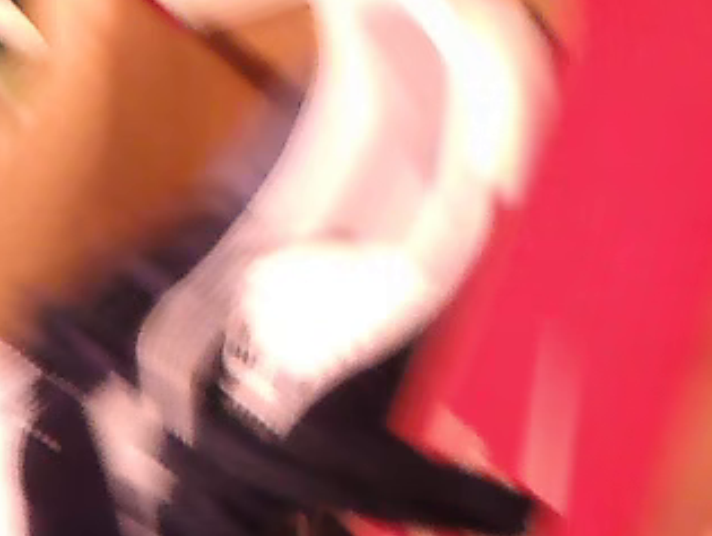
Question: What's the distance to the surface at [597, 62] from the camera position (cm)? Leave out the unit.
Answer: 22.9

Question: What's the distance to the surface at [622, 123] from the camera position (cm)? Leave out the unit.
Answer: 23.1

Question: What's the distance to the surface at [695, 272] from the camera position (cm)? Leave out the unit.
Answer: 23.6

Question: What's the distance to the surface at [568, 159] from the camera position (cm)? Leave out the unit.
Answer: 22.3

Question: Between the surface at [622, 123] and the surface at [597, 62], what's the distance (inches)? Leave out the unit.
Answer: 0.6

